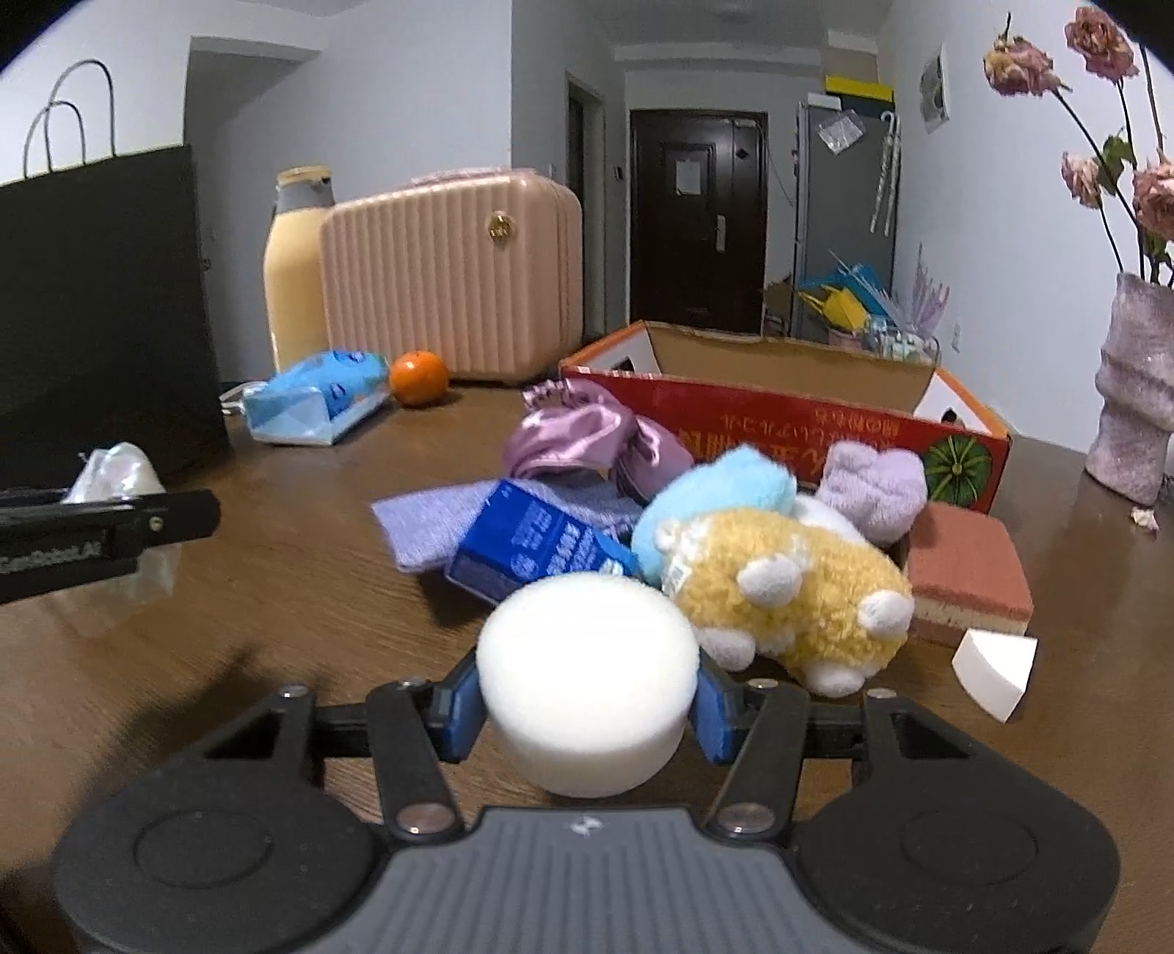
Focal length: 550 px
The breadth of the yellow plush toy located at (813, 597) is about 5 centimetres.
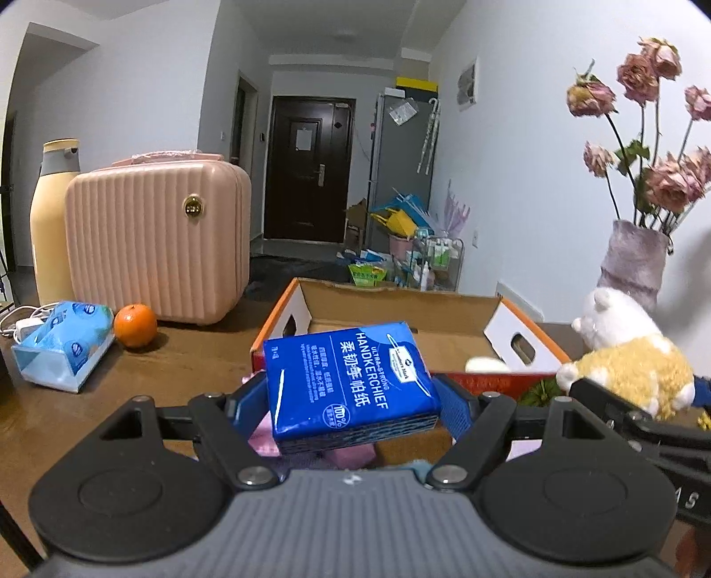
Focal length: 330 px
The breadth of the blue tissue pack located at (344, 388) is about 7 centimetres.
